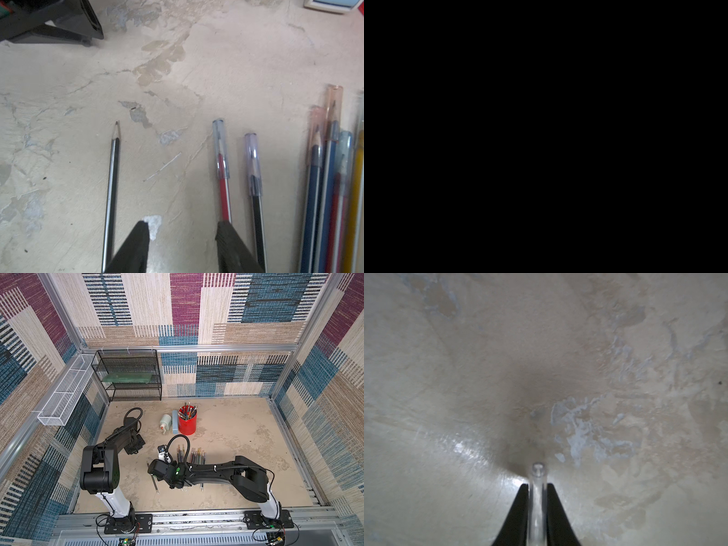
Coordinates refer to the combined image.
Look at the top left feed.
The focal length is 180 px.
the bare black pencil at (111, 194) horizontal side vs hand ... left
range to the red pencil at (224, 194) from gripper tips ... 6.1 cm
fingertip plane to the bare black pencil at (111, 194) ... 5.6 cm
